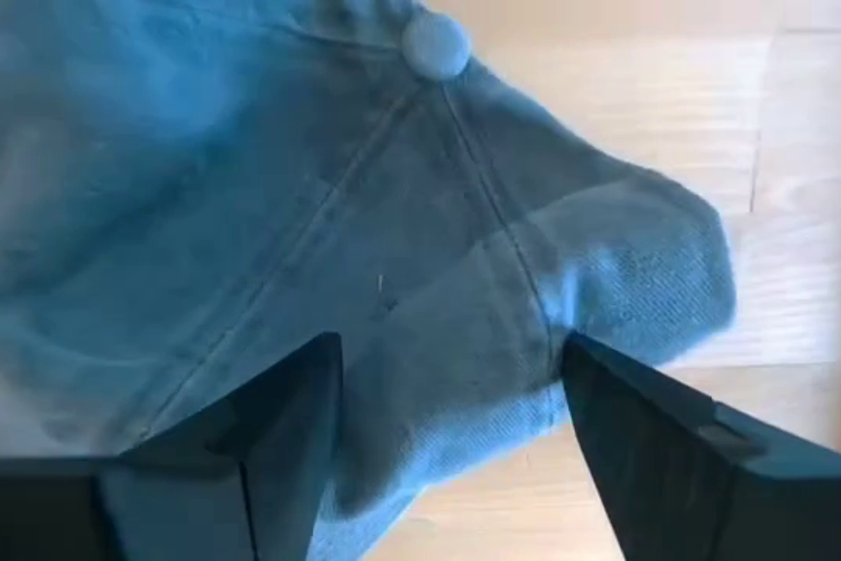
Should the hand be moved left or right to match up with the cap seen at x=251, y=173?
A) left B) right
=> A)
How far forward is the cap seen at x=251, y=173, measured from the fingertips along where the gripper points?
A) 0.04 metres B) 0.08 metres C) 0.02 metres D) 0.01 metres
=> A)
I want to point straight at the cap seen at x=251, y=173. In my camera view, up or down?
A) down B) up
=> B)
